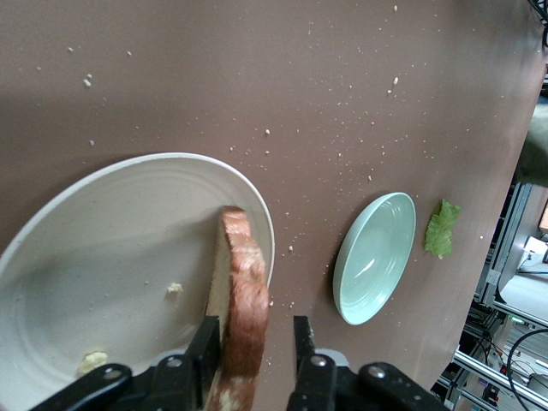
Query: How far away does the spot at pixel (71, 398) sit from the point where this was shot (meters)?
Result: Maybe 0.096 meters.
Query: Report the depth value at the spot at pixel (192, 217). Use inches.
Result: Roughly 9.7 inches.
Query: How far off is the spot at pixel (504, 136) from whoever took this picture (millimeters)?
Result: Depth: 930 millimeters.
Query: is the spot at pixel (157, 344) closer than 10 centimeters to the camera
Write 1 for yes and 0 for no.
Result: 0
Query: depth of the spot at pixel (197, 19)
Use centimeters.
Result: That's 21.5 centimeters.
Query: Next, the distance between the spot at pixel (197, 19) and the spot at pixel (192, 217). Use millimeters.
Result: Somewhere around 135 millimeters.
